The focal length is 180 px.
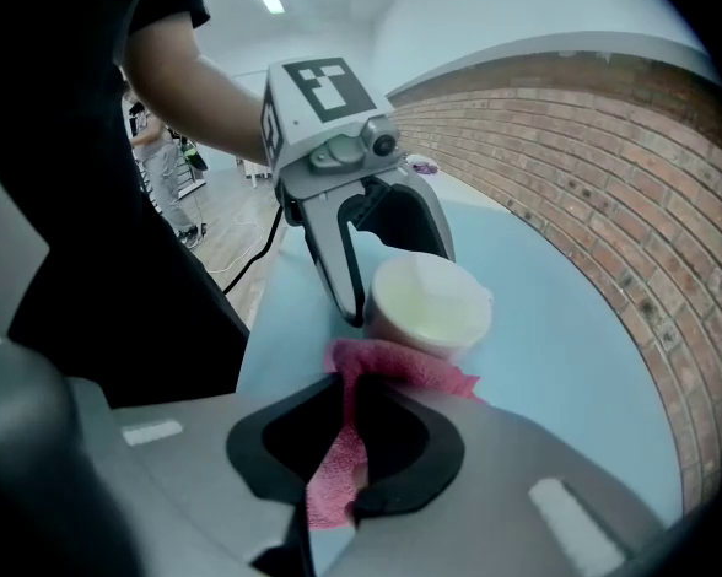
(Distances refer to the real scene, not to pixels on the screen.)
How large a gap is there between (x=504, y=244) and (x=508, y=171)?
0.50 m

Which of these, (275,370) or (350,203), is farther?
(275,370)

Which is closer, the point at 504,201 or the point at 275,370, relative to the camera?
the point at 275,370

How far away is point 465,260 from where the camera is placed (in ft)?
1.03

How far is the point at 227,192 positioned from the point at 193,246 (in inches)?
69.42

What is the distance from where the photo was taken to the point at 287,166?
10.4 centimetres

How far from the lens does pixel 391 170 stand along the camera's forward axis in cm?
13.3

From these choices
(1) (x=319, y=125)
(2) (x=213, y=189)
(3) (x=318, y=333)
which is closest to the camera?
(1) (x=319, y=125)

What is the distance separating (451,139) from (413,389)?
1.35m

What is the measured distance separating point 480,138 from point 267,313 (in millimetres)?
1145

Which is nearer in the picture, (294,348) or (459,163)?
(294,348)

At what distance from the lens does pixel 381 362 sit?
0.10 metres

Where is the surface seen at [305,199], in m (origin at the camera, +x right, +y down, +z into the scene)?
(-0.036, -0.058, 0.110)

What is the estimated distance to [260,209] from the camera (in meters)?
2.14

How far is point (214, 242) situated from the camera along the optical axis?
1.62 meters

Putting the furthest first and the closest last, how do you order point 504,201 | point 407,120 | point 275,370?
point 407,120
point 504,201
point 275,370

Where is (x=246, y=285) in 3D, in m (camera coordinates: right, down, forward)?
(-0.877, -0.020, 1.266)

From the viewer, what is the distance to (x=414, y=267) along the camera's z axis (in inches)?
4.63

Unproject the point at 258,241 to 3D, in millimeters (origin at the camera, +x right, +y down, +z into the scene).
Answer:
(-1023, -472, 1658)

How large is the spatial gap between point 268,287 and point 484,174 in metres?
1.02

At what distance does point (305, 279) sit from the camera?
236mm

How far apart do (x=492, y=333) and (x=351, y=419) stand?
0.669ft

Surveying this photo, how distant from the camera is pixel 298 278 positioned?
237 millimetres
